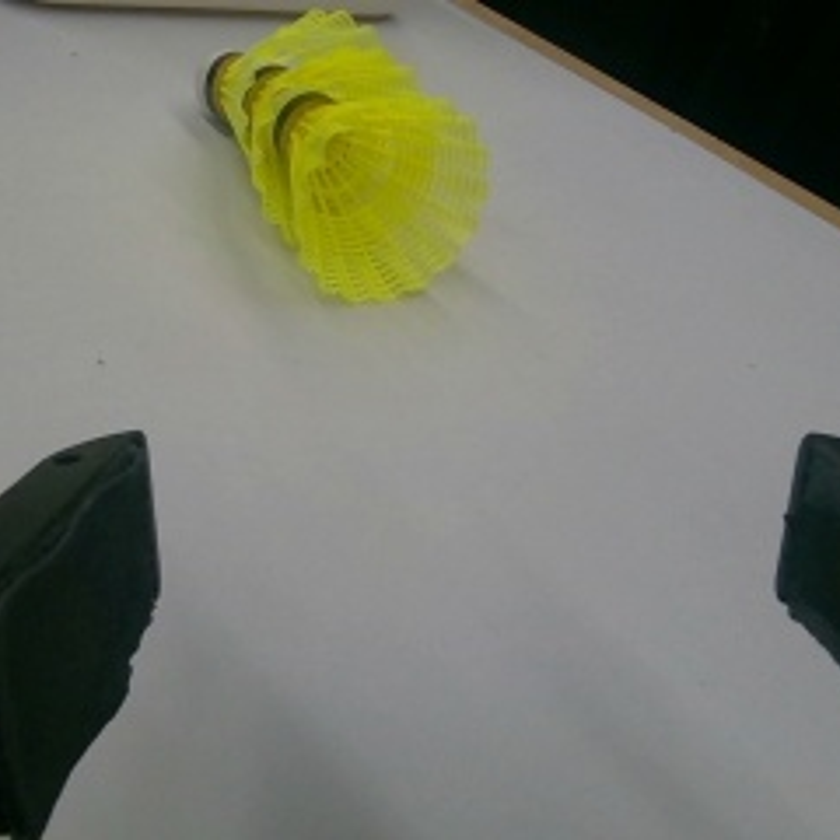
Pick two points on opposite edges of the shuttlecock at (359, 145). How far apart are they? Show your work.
Actual size ≈ 6.1 cm
Opposite edges: (264, 215), (428, 95)
Size in pixels = √((428 − 264)² + (215 − 95)²) = 203 px
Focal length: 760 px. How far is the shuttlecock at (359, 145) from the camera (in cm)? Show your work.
Distance = focal length × actual size ÷ size in pixels = 760 × 6.1 ÷ 203 = 22.8 cm
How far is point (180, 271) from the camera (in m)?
0.225
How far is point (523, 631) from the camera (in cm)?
16.6
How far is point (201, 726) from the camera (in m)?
0.134
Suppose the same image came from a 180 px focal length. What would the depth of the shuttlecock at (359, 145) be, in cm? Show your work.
Distance = focal length × actual size ÷ size in pixels = 180 × 6.1 ÷ 203 = 5.4 cm
